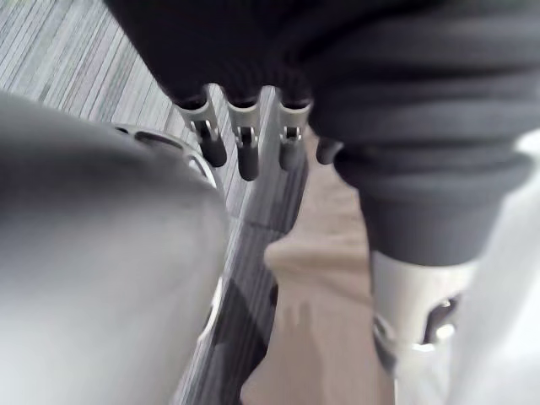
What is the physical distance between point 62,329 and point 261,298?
480 millimetres

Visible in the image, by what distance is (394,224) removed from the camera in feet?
0.202

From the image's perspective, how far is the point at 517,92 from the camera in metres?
0.046

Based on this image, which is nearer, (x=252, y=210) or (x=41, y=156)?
(x=41, y=156)

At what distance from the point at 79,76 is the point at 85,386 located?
1.783ft

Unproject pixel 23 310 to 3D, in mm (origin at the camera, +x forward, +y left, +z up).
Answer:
(74, 75, -30)

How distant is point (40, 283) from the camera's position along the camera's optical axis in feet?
0.260

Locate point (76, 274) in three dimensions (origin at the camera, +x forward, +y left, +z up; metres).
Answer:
(0.087, 0.068, -0.022)

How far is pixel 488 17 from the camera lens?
1.63 inches

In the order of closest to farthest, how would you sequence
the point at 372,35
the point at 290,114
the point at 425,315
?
the point at 372,35 → the point at 425,315 → the point at 290,114

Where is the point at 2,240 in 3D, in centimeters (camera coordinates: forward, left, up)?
(7.7, 8.3, -0.9)

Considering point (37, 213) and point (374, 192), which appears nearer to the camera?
point (374, 192)

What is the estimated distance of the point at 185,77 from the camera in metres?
0.084

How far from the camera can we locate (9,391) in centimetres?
7.0

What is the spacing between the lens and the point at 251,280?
0.532 m

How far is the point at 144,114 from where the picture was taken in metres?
0.483

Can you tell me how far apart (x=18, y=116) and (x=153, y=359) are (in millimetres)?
120

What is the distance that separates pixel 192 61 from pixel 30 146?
7.3 centimetres

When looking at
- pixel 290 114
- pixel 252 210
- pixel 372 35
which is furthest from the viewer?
pixel 252 210

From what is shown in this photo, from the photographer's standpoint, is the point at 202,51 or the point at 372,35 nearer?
the point at 372,35

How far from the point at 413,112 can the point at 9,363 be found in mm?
122

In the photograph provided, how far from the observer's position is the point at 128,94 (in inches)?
18.65
